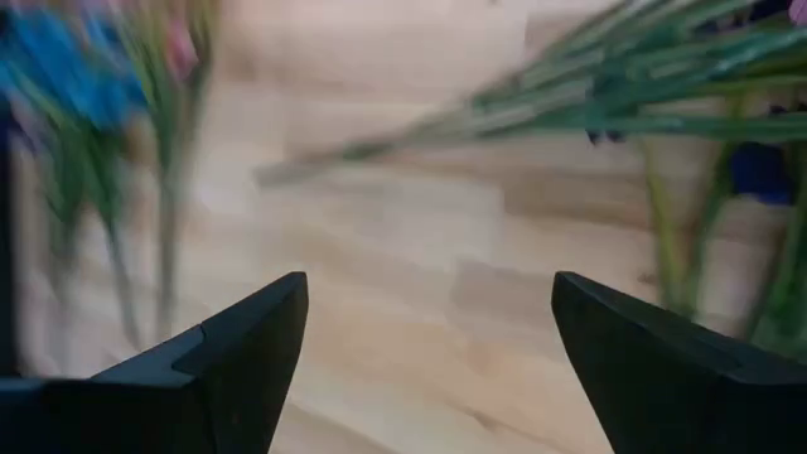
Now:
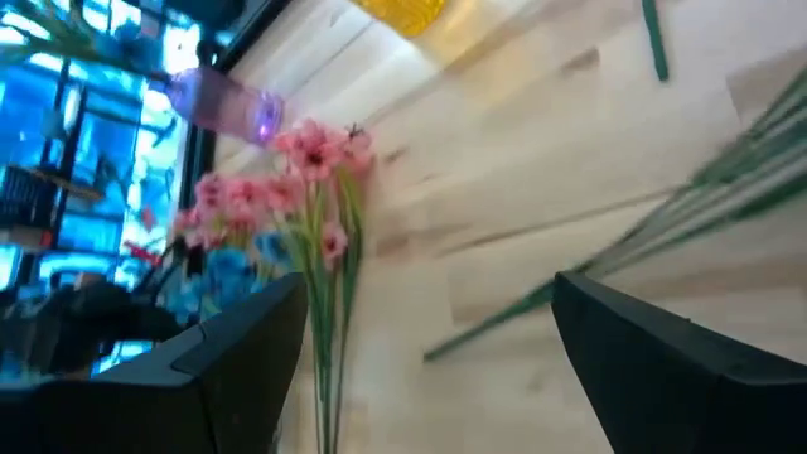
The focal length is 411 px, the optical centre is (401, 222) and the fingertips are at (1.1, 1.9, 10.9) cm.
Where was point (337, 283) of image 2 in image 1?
[181, 94]
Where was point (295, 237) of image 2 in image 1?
[130, 27]
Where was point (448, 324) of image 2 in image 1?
[279, 154]
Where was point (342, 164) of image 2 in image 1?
out of view
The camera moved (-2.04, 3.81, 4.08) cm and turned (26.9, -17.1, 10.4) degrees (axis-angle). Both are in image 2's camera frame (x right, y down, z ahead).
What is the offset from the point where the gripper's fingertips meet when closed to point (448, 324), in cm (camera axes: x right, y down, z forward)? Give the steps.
In image 1: (279, 154)
Lens distortion: small
Corrected for the turn = (279, 154) rotated by (-26.9, 17.1, -10.4) degrees = (412, 363)
Disparity in y = 363 - 324 = 39 px
Pixels from centre = 363 - 222 = 141 px
Depth = (focal length * move down - pixels from centre * move ahead) / disparity = (411 * 3.81 - 141 * 4.08) / 39 = (1565.91 - 575.28) / 39 = 990.63 / 39 = 25.4 cm
Right of the camera = (x - centre x) * depth / focal length = (448 - 401) * 25.4 / 411 = 2.9 cm
Down from the camera = (y - centre y) * depth / focal length = (324 - 222) * 25.4 / 411 = 6.3 cm
Offset = (right, down, depth) - fingertips = (2.9, 6.3, 25.4) - (1.1, 1.9, 10.9) = (1.8, 4.4, 14.5) cm
Between the fingers? no
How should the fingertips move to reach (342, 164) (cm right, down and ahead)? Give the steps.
In image 1: out of view, so can't triangulate
Depth ≈ 32.2 cm
Right of the camera = (x - centre x) * depth / focal length = (342 - 401) * 32.2 / 411 = -4.6 cm
Down from the camera = (y - centre y) * depth / focal length = (164 - 222) * 32.2 / 411 = -4.5 cm
Offset = (right, down, depth) - fingertips = (-4.6, -4.5, 32.2) - (1.1, 1.9, 10.9) = (-5.7, -6.4, 21.3) cm
Between the fingers? no
